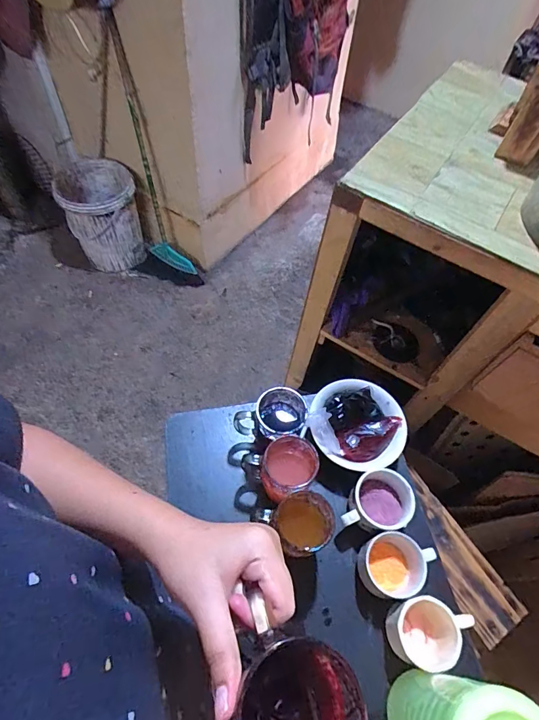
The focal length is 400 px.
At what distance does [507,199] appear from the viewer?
0.59m

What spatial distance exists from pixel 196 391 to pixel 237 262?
639 millimetres

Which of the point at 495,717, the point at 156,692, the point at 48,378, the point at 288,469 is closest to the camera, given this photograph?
the point at 156,692

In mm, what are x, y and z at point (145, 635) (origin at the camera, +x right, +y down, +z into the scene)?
(-91, 203, 296)

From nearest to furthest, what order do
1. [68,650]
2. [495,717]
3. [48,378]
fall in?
[68,650], [495,717], [48,378]

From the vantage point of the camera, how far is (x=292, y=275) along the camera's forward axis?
5.780ft

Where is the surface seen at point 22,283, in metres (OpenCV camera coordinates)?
(-0.970, -0.298, 1.577)

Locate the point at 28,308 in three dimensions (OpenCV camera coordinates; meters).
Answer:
(-0.912, -0.193, 1.519)

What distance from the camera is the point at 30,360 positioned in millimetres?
1433

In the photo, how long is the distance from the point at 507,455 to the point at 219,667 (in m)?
0.91

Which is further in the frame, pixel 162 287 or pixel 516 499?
pixel 162 287

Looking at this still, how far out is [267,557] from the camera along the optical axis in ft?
0.86

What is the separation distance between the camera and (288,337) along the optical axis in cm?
150.3

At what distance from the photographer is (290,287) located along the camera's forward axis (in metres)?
1.72

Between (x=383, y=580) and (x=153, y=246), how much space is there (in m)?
1.43

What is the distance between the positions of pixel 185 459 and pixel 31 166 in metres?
1.43

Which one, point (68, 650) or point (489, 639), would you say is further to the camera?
point (489, 639)

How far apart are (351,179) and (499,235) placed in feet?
0.72

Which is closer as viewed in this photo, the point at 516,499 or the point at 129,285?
the point at 516,499

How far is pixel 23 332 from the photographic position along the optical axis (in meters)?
1.49

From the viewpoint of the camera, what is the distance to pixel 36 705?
200 mm

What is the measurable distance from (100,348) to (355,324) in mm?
1031

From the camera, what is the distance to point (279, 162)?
5.795 feet
